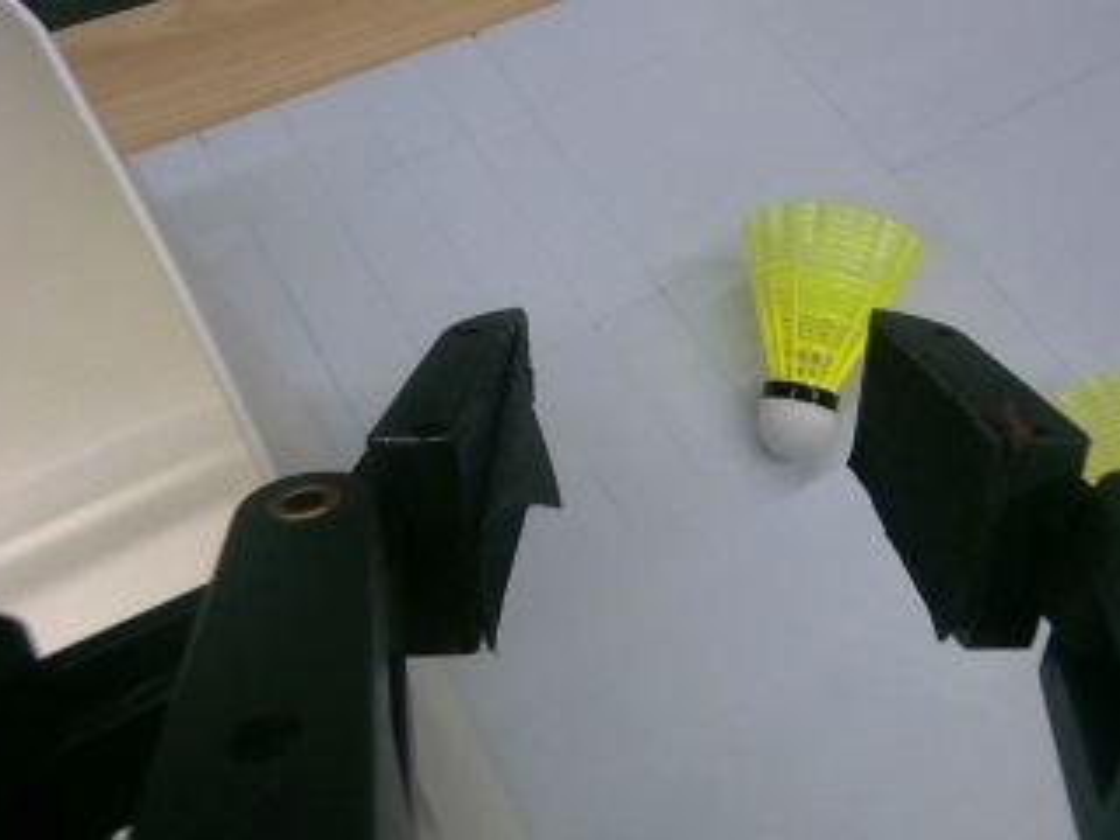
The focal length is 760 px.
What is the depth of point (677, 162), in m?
0.316
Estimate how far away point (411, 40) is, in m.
0.333
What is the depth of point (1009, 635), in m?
0.087
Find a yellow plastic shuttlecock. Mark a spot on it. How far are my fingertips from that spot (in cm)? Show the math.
Where the fingertips would meet: pixel (692, 387), depth ~ 10.8 cm
Yellow plastic shuttlecock: pixel (834, 253), depth ~ 24.5 cm
Forward = object depth - fingertip depth = 24.5 - 10.8 = 13.7 cm
Right of the fingertips ~ 5.2 cm
Down from the fingertips ~ -4.9 cm
Straight-line distance = sqrt(forward**2 + right**2 + down**2) = sqrt(13.7**2 + 5.2**2 + (-4.9)**2) = 15.5 cm
